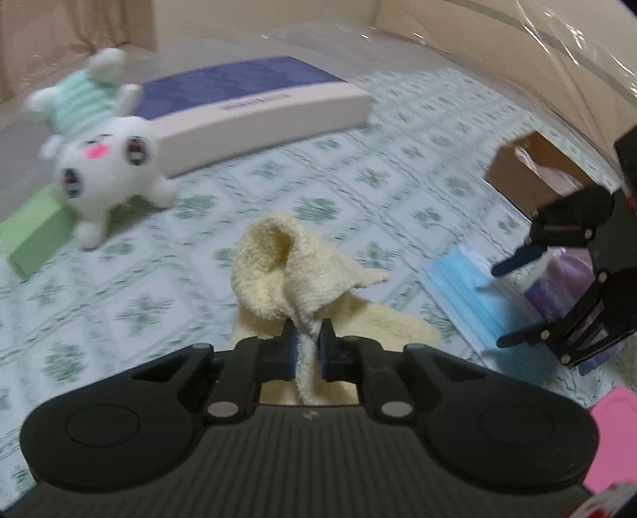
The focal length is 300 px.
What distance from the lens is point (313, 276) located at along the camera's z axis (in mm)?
134

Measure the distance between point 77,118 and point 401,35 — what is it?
168.3 cm

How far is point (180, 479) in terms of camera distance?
1.40 inches

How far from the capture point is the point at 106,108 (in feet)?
0.710

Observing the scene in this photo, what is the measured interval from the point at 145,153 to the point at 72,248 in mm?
143

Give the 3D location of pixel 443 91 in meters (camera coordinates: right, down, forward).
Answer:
(0.349, -0.420, 0.641)

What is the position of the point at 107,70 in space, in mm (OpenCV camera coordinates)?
(-195, -175, 195)

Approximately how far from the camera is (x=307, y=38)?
88.0 cm

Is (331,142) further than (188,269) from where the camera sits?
Yes

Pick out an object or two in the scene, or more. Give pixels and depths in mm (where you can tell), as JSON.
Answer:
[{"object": "green foam block", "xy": [36, 235]}, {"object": "soft cream-yellow terry cloth", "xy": [295, 275], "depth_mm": 135}, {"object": "brown cardboard box", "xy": [526, 167], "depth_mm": 325}]

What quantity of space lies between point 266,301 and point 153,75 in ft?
2.598

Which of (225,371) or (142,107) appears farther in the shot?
(142,107)

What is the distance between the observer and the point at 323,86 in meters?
0.414

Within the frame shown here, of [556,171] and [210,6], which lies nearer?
[556,171]

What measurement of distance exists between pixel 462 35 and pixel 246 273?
1.612 m

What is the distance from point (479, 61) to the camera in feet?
3.450

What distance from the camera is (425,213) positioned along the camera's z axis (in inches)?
13.18

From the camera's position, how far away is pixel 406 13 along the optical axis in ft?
3.870
